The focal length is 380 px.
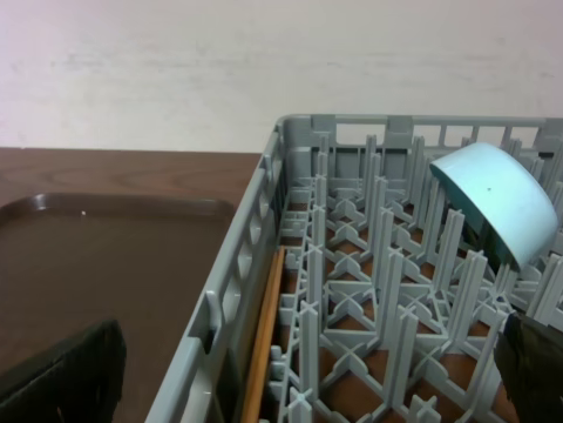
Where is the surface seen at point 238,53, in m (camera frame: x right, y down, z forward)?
(-0.060, -0.225, 0.545)

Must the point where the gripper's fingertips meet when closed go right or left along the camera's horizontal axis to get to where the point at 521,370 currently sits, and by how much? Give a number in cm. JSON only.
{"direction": "right", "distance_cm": 4.9}

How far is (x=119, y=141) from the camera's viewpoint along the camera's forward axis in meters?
0.646

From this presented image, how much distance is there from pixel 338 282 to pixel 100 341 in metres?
0.260

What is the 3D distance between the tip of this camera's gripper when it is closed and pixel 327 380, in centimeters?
18.0

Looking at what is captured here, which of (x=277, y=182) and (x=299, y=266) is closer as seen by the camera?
(x=299, y=266)

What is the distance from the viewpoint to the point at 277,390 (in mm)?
250

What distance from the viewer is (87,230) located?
0.445 meters

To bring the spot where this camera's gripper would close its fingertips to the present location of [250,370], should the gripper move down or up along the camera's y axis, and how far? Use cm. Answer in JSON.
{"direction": "down", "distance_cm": 7.2}

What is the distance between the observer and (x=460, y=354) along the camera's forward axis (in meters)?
0.274

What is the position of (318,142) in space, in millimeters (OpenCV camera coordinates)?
(46, -85, 468)

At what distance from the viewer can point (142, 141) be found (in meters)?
0.639

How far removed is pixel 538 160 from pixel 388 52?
0.238 m

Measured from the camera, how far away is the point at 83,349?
0.082 meters

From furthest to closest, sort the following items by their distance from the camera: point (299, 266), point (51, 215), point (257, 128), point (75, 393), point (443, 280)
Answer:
point (257, 128)
point (51, 215)
point (299, 266)
point (443, 280)
point (75, 393)

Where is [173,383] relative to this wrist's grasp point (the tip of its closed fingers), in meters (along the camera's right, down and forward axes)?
(-0.051, 0.038, 0.069)

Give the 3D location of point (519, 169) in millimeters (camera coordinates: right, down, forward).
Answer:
(183, -32, 281)

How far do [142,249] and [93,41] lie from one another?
354mm

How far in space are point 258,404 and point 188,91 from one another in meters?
0.476

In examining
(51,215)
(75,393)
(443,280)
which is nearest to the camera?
(75,393)

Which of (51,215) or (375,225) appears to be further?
(51,215)

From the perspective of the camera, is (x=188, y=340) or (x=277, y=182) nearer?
(x=188, y=340)

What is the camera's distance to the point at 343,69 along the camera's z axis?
534mm

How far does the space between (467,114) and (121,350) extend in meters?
0.566

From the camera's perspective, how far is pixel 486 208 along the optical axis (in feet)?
0.876

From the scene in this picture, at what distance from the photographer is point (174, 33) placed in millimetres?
545

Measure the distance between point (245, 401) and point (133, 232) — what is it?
0.262m
